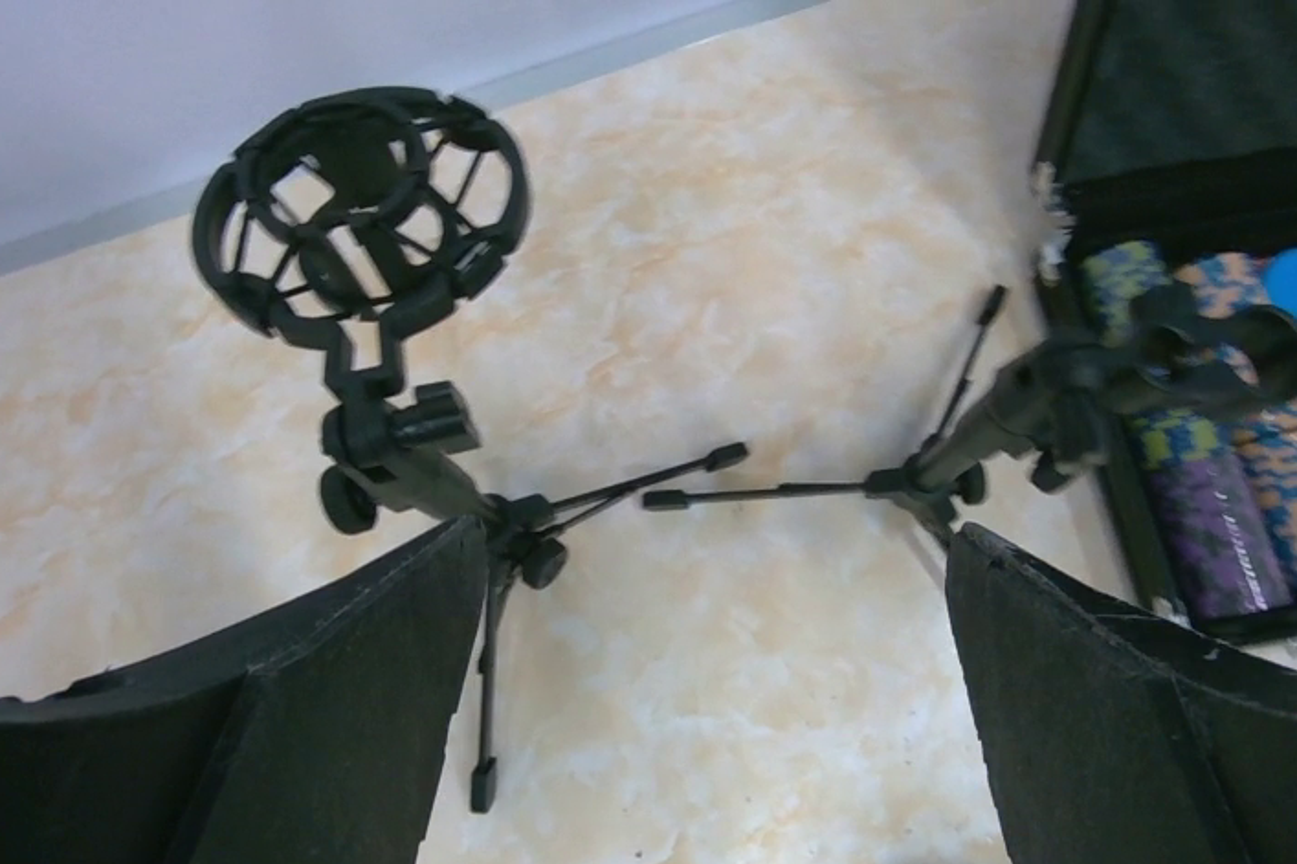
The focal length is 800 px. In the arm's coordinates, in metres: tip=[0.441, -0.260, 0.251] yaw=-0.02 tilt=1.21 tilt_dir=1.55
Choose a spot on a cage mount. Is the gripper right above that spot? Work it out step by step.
Cage mount: at (358, 213)
Going straight down, the gripper lands at: (707, 648)
Gap right in the image ≈ -0.094 m
Gap up in the image ≈ 0.096 m
Image right, in the arm's axes = (cos(yaw), sin(yaw)) = (cos(-0.02), sin(-0.02)) = (1.000, -0.020)
Image up, in the arm's axes = (-sin(yaw), cos(yaw)) = (0.020, 1.000)
Move = gap right * image right + gap up * image up = -0.094 * (1.000, -0.020) + 0.096 * (0.020, 1.000) = (-0.092, 0.098) m
Target = tip + move = (0.441, -0.260) + (-0.092, 0.098) = (0.349, -0.162) m
Length of the move = sqrt((-0.092)^2 + 0.098^2) = 0.134 m
Lined up (within 0.02 m)? 0.134 >= 0.02, so no
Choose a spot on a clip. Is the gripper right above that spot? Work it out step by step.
Clip: at (1184, 360)
Going straight down, the gripper lands at: (707, 648)
Gap right in the image ≈ 0.124 m
Gap up in the image ≈ 0.056 m
Image right, in the arm's axes = (cos(yaw), sin(yaw)) = (cos(-0.02), sin(-0.02)) = (1.000, -0.020)
Image up, in the arm's axes = (-sin(yaw), cos(yaw)) = (0.020, 1.000)
Move = gap right * image right + gap up * image up = 0.124 * (1.000, -0.020) + 0.056 * (0.020, 1.000) = (0.125, 0.054) m
Target = tip + move = (0.441, -0.260) + (0.125, 0.054) = (0.566, -0.206) m
Length of the move = sqrt(0.125^2 + 0.054^2) = 0.136 m
Lined up (within 0.02 m)? 0.136 >= 0.02, so no
